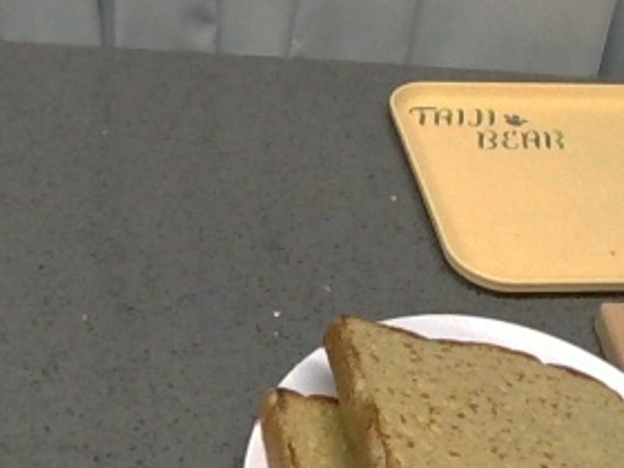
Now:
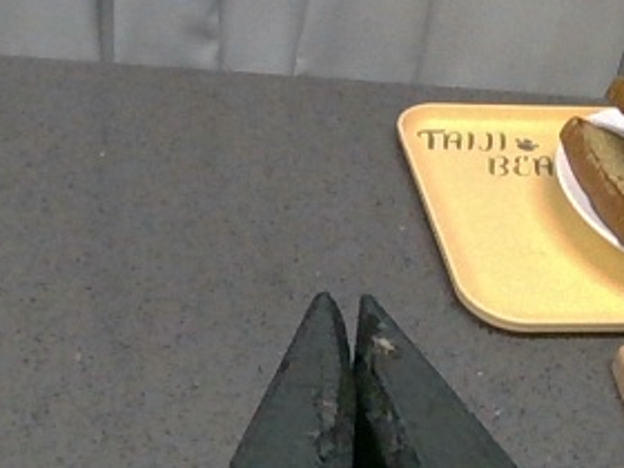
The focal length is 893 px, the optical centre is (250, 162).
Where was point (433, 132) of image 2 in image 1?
[424, 109]
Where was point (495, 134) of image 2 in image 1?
[484, 111]
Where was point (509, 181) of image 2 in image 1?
[497, 154]
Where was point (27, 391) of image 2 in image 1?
[37, 348]
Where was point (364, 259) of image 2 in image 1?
[357, 227]
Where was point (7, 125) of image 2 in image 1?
[13, 106]
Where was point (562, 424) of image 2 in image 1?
hidden
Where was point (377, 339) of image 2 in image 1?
on the gripper
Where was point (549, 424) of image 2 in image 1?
hidden
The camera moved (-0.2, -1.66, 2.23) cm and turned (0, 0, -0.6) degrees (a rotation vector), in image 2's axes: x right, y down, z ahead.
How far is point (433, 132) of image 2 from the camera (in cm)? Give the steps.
In image 1: (424, 109)
Lens distortion: small
Without the rotation = (424, 109) rotated by (0, 0, 0.6) degrees = (425, 111)
Parallax in y = 111 − 132 = -21 px
Pixels from centre = 111 − 162 = -51 px
Depth = (focal length × move down − pixels from centre × move ahead) ÷ parallax = (893 × (-1.66) − (-51) × 2.23) ÷ (-21) = (-1482.38 − (-113.73)) ÷ (-21) = -1368.65 ÷ (-21) = 65.2 cm
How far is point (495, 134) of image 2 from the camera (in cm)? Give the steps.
In image 1: (484, 111)
Lens distortion: small
Without the rotation = (484, 111) rotated by (0, 0, 0.6) degrees = (485, 113)
Parallax in y = 113 − 134 = -21 px
Pixels from centre = 113 − 162 = -49 px
Depth = (focal length × move down − pixels from centre × move ahead) ÷ parallax = (893 × (-1.66) − (-49) × 2.23) ÷ (-21) = (-1482.38 − (-109.27)) ÷ (-21) = -1373.11 ÷ (-21) = 65.4 cm
